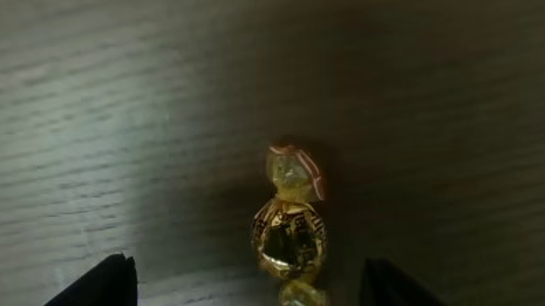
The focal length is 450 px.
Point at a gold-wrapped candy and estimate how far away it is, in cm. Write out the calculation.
Location: (288, 233)
Edges: (251, 237), (325, 236)
Size in the image = √((325 − 251)² + (237 − 236)²) = 74 px
Actual size ≈ 2.1 cm
Distance from the camera = focal length × actual size / size in the image = 450 × 2.1 / 74 = 12.8 cm
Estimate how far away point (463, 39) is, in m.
0.138
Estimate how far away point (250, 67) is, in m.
0.135
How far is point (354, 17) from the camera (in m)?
0.136
